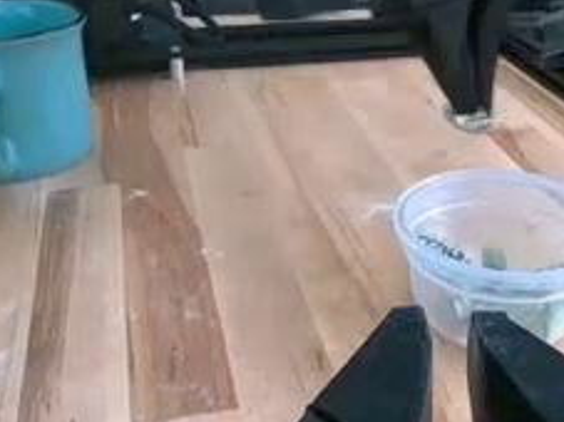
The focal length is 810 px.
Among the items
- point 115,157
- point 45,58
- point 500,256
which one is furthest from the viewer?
point 115,157

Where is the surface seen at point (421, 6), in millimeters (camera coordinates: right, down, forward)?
(65, -95, 364)

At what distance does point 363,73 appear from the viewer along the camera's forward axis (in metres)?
0.72

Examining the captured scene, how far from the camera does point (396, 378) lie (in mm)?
82

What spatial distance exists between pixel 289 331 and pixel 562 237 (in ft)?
0.47

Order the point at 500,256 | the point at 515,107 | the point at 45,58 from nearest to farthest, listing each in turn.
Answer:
the point at 500,256 → the point at 45,58 → the point at 515,107

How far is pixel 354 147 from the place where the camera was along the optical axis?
57.6 centimetres

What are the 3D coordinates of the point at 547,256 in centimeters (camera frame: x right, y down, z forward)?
(13.5, 2.3, 39.5)

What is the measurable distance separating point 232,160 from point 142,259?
0.441 feet

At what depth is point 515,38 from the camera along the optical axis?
765 mm

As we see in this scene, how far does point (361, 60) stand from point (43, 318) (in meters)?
0.44

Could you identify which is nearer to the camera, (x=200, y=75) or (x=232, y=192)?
(x=232, y=192)

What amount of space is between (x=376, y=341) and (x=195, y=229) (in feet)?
1.28

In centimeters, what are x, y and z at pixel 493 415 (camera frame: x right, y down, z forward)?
(2.3, 2.3, 8.7)

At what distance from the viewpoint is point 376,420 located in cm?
7.2

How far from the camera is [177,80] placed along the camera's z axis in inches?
27.81

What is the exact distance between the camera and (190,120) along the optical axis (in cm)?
62.7

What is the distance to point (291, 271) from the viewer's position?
435 mm

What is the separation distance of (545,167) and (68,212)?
12.35 inches

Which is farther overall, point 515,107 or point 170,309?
point 515,107

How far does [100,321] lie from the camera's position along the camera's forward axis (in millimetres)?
400

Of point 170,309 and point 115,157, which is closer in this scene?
point 170,309

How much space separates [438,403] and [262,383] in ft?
0.25
